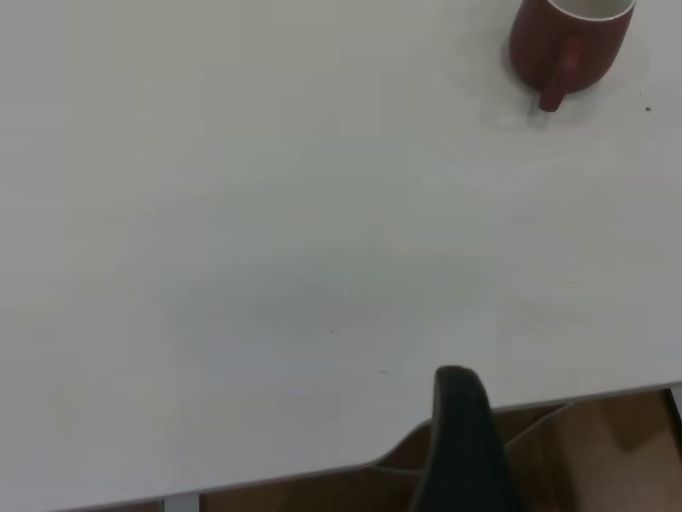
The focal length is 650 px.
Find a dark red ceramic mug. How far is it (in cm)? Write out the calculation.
Location: (565, 42)
Edges: (510, 56), (615, 56)
Apparent span = 615 − 510 = 105 px
Physical span ≈ 8.5 cm
Distance = focal length × physical span / apparent span = 650 × 8.5 / 105 = 52.6 cm
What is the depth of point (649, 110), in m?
0.573
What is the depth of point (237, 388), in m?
0.460
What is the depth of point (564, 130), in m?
0.562
